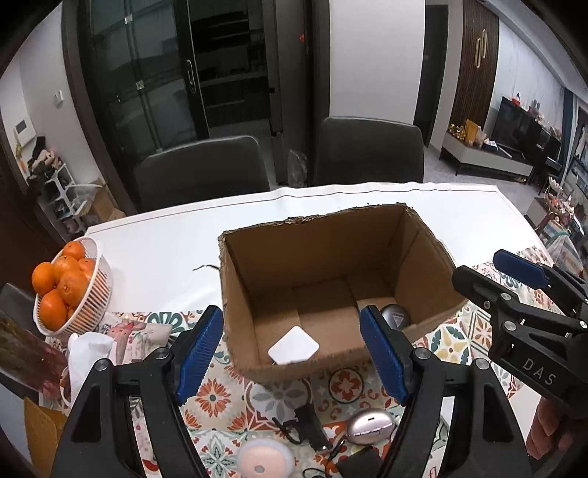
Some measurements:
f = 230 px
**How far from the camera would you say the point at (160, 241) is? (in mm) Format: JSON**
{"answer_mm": 450}

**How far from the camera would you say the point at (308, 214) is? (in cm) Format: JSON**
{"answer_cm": 48.5}

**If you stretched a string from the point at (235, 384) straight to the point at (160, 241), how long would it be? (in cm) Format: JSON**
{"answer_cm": 35.3}

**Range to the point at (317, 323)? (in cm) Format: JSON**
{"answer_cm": 31.3}

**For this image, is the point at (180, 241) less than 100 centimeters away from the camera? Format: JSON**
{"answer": true}

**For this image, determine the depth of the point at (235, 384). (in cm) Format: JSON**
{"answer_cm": 26.6}

